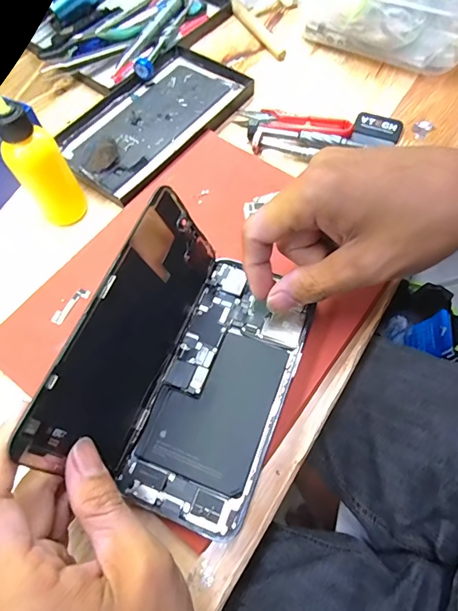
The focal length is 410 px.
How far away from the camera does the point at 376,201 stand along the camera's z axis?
7.53 inches

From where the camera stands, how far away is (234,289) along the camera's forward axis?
0.275 meters

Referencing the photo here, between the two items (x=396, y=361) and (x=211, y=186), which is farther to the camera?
(x=396, y=361)

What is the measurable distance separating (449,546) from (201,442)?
0.975ft

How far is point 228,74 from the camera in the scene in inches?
15.00

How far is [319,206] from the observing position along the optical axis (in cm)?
19.7

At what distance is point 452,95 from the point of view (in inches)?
14.45

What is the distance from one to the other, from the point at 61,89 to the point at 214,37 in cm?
16.5

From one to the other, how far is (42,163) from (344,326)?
22.7 cm

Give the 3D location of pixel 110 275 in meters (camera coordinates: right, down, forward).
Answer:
(-0.059, -0.015, 0.203)

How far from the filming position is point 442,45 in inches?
14.55

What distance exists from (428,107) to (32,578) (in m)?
0.422

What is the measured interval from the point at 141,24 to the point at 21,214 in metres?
0.228

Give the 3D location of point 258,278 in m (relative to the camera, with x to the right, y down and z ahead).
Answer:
(0.017, -0.016, 0.242)

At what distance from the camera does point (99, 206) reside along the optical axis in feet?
1.084

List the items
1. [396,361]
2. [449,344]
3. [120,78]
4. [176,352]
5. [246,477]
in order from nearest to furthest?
1. [246,477]
2. [176,352]
3. [120,78]
4. [396,361]
5. [449,344]

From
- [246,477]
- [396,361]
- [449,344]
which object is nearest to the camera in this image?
[246,477]

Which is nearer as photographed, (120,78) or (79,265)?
(79,265)

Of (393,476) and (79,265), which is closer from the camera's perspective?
(79,265)

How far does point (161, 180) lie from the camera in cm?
33.2

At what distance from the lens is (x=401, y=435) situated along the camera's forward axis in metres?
0.413

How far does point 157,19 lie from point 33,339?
329 mm

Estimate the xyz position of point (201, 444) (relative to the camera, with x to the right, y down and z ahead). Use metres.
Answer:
(-0.016, 0.079, 0.235)
